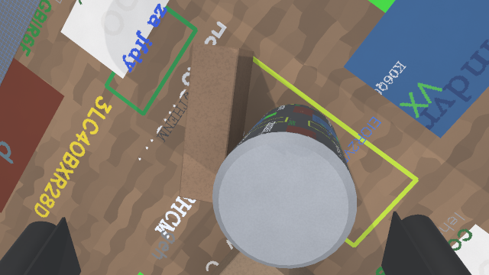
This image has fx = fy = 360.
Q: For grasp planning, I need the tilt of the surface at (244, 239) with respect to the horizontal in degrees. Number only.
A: 0
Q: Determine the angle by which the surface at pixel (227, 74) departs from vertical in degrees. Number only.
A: 90
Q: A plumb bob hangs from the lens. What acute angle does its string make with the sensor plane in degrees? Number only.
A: 74
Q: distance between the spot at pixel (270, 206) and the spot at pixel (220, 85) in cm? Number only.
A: 8.9
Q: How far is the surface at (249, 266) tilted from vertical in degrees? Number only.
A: 90
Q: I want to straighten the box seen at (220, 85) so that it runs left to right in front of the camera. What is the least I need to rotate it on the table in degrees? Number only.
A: 83
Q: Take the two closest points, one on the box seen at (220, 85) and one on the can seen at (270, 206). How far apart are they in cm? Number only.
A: 0.7
